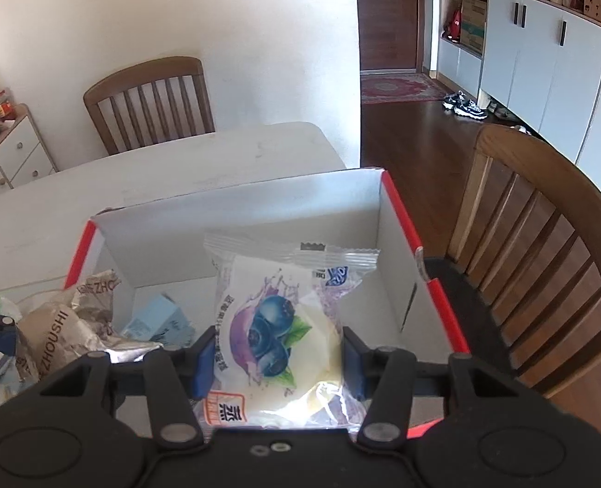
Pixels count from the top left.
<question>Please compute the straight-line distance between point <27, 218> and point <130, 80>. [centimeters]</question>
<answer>The distance is about 72.2 cm.</answer>
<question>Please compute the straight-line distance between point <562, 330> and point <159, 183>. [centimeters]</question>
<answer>The distance is about 69.9 cm.</answer>
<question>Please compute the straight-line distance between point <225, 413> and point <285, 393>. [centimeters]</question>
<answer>The distance is about 2.4 cm.</answer>
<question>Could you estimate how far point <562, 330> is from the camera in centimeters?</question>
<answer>I'd say 43.7 cm.</answer>
